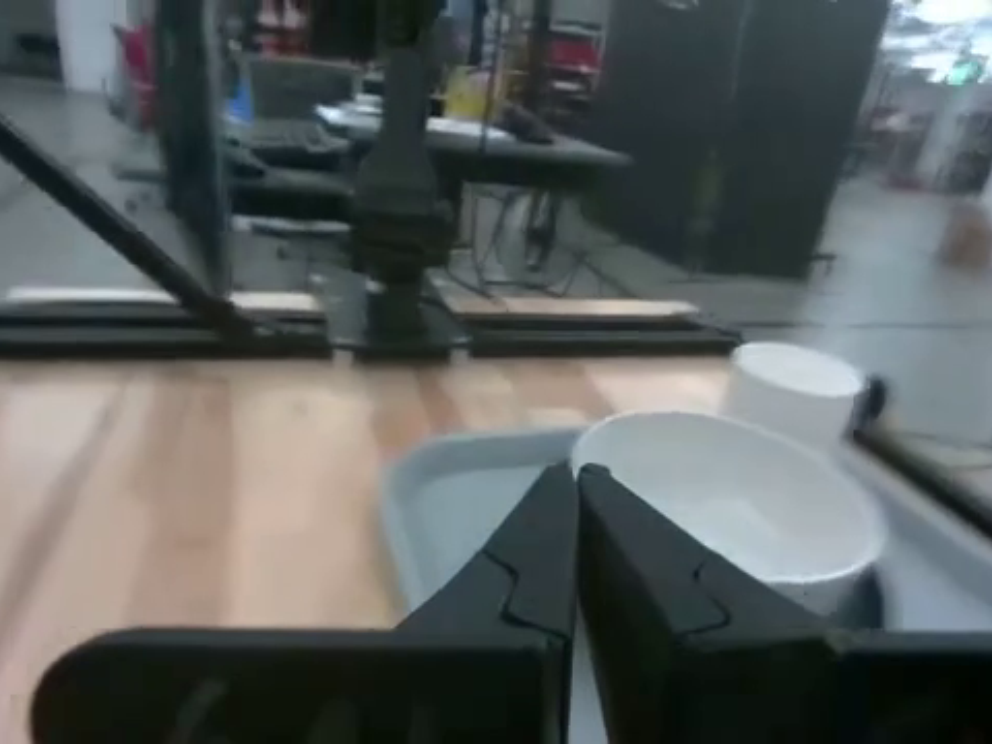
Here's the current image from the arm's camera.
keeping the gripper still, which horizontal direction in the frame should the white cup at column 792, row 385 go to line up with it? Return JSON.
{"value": "left"}
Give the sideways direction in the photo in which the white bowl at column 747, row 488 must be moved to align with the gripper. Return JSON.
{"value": "left"}
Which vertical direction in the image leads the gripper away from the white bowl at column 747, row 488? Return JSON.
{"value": "up"}
